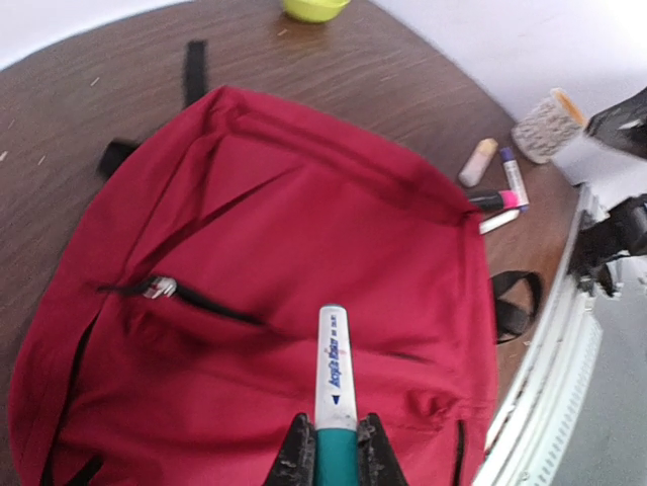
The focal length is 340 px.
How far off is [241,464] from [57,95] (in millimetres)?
413

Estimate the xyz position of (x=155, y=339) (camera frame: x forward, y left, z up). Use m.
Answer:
(0.189, 0.111, -0.054)

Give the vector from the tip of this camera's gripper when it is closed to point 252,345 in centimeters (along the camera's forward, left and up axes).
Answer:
(9.6, 4.8, 0.0)

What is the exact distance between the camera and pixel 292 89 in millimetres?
386

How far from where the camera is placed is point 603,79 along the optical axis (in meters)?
0.45

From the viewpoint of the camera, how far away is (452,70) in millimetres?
570

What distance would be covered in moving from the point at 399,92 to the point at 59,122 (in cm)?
44.9

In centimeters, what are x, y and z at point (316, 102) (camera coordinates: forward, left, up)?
(39.0, 1.9, 18.4)

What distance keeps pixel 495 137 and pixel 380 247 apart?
0.39 m

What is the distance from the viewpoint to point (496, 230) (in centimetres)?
40.3

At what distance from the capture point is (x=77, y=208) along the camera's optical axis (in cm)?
24.0

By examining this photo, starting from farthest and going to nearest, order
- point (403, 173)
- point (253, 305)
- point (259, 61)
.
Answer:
point (259, 61) > point (403, 173) > point (253, 305)

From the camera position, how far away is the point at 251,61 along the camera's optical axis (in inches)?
15.24

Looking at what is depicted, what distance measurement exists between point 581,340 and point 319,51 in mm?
564

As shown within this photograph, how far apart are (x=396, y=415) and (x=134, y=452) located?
16.8 cm

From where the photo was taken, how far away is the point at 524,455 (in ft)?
0.92

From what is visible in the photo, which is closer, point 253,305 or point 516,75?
point 253,305

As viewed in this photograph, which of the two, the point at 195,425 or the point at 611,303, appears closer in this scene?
the point at 195,425

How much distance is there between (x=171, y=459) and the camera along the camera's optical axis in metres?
0.15

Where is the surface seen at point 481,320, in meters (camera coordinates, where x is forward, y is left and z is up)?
(0.274, -0.130, -0.058)

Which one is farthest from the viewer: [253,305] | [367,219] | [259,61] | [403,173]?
[259,61]

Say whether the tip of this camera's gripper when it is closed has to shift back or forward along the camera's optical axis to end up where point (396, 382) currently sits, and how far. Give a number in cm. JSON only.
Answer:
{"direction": "forward", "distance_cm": 9.4}

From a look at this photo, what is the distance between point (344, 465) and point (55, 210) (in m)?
0.31

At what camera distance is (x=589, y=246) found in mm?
451

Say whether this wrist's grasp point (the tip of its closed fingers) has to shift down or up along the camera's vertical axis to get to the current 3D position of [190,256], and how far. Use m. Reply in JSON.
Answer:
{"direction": "up", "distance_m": 0.051}

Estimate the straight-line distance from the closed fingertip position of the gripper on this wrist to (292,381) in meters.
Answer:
0.11

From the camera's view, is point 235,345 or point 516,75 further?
point 516,75
